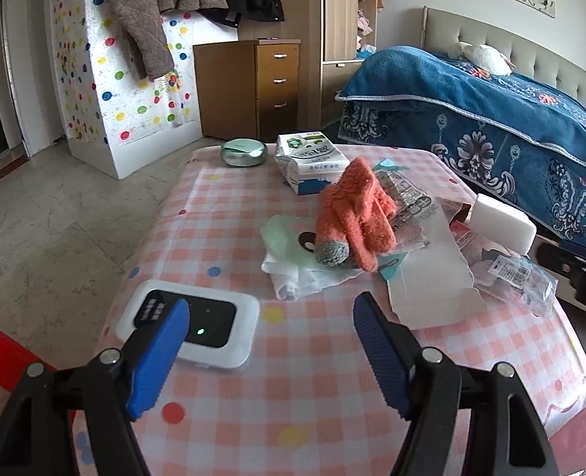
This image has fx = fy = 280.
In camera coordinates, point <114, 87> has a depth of 95.3 cm.
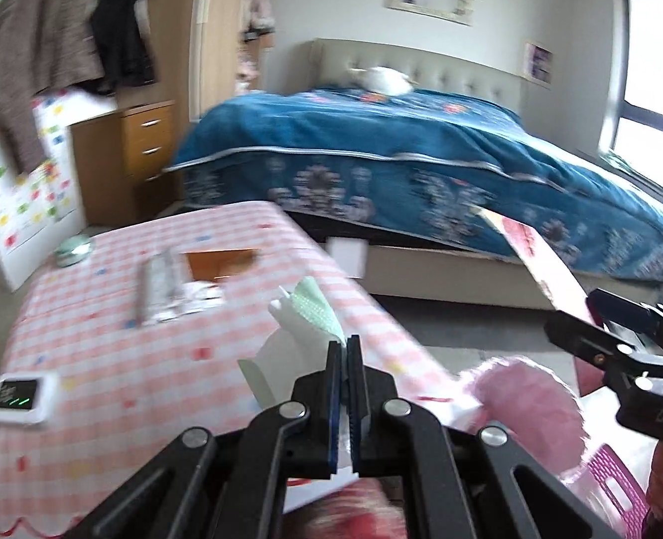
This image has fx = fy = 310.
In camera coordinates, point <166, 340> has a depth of 25.4 cm.
